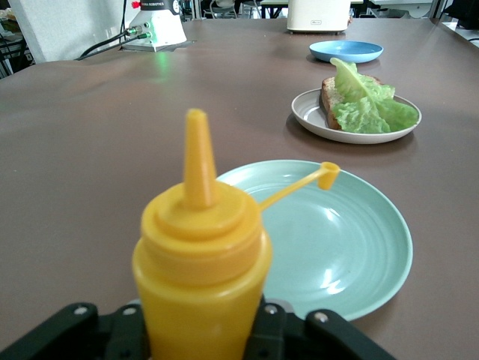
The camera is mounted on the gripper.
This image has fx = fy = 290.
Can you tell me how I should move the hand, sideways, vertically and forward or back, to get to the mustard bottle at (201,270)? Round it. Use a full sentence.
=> In the end effector's own frame, reaching the mustard bottle takes a move of 0.00 m to the left, 0.04 m up and 0.07 m back.
